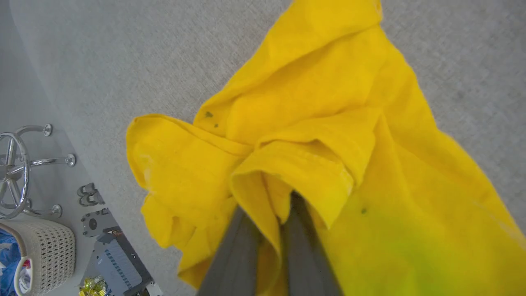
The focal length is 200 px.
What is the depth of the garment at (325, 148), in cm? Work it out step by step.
Actual size ≈ 16.3 cm
Opposite edges: (127, 148), (461, 148)
Size in pixels = 461 - 127 = 334 px
Depth = focal length * actual size / size in pixels = 200 * 16.3 / 334 = 9.8 cm
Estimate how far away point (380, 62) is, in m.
0.092
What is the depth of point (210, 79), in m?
0.126
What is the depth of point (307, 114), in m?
0.099
